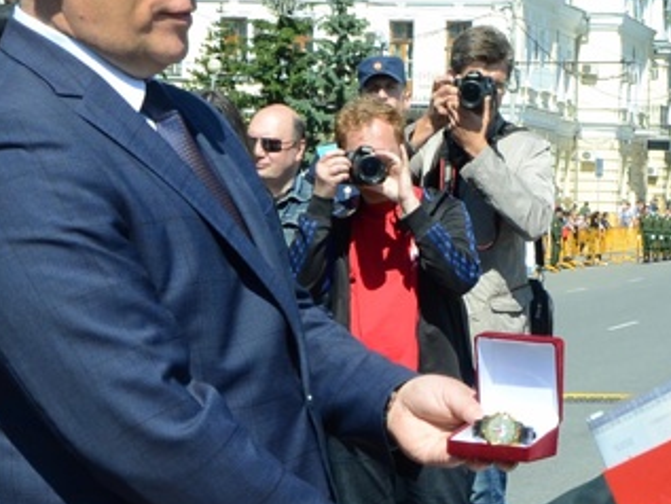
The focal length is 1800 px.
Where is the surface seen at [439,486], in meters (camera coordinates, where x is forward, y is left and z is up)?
(6.41, -0.37, -0.83)

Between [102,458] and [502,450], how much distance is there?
2.63 ft

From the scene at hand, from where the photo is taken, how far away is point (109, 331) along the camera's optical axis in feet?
8.21

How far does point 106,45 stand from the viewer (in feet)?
9.14

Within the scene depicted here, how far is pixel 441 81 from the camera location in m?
6.55

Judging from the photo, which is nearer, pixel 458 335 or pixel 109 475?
pixel 109 475

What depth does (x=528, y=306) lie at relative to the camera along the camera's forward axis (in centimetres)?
701

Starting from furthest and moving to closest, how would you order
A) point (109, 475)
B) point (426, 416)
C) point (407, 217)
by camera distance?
1. point (407, 217)
2. point (426, 416)
3. point (109, 475)

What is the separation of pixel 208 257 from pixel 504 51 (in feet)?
13.4

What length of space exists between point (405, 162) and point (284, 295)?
11.0ft

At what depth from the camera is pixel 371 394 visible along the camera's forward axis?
319cm

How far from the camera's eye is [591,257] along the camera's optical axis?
163ft

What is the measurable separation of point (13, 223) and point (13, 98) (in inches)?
8.7

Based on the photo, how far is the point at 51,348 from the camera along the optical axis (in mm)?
2510

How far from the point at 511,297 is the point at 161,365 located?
441 centimetres

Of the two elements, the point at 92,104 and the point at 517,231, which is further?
the point at 517,231

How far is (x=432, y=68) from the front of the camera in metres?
72.2

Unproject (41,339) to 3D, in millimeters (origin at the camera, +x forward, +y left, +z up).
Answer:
(2521, 393, -119)

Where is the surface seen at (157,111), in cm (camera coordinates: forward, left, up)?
(290, 27, 22)

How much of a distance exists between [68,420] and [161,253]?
0.93 ft

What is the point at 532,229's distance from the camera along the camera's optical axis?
21.4 feet

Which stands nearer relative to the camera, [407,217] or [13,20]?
[13,20]

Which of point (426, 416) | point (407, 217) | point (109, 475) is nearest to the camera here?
point (109, 475)
